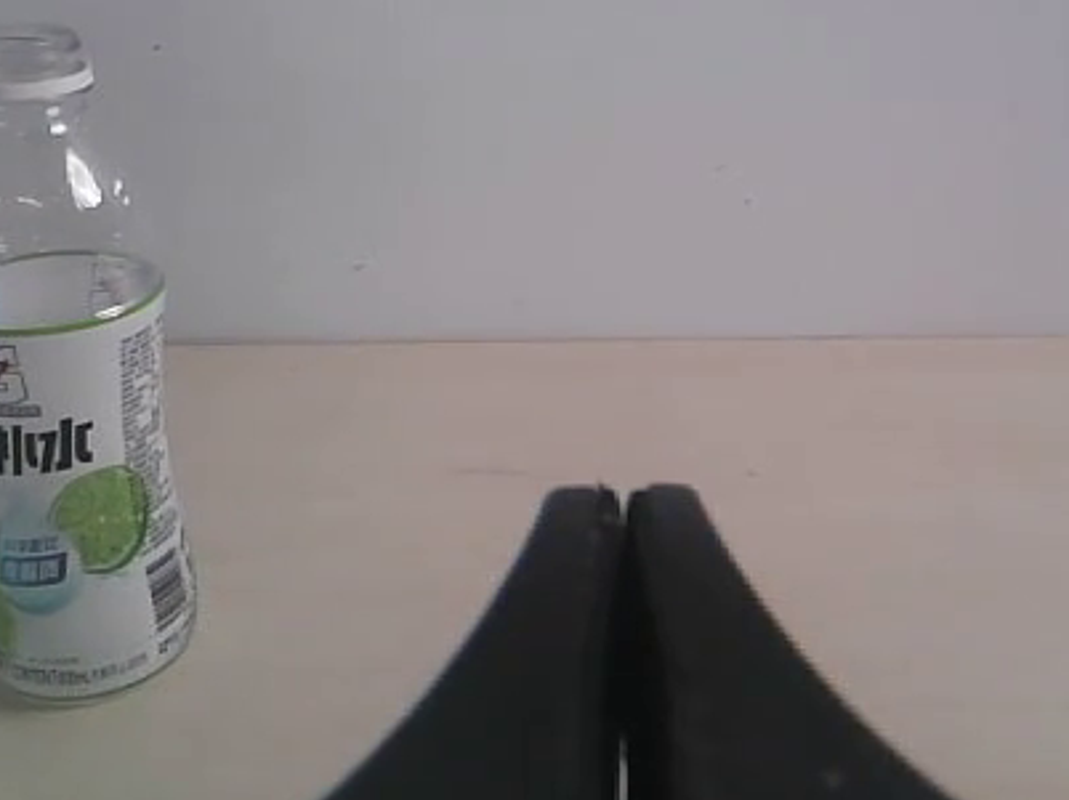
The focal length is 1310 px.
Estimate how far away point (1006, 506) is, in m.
0.567
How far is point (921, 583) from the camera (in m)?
0.515
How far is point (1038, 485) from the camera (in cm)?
58.3
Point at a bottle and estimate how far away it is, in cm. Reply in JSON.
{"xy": [43, 285], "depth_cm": 40.1}
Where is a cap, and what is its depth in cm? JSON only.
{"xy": [14, 59], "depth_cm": 39.2}
